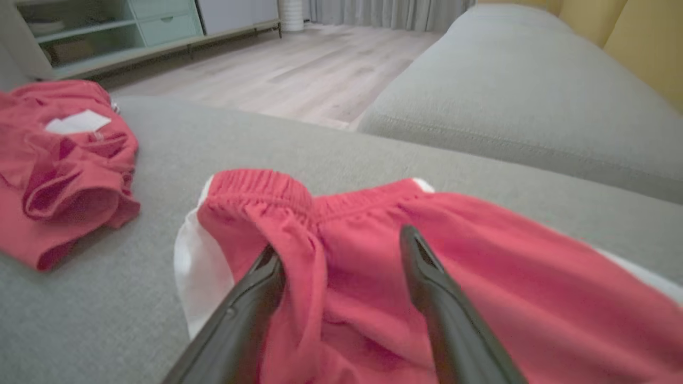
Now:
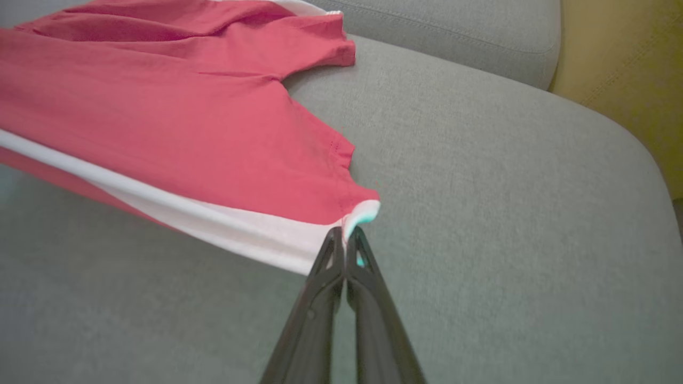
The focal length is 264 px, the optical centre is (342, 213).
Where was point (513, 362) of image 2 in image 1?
out of view
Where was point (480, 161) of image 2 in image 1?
out of view
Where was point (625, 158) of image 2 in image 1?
out of view
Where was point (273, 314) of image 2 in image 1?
out of view
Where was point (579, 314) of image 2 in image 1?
out of view
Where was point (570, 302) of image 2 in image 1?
out of view
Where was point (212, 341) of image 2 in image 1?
out of view
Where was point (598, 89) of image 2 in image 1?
out of view
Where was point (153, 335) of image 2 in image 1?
out of view
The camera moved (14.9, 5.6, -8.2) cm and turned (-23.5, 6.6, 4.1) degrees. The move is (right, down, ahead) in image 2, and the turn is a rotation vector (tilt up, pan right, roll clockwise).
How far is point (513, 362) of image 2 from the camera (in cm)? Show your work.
In image 1: out of view, so can't triangulate
Depth: about 17.7 cm
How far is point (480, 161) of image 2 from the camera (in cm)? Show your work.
In image 1: out of view, so can't triangulate
Depth: about 23.7 cm
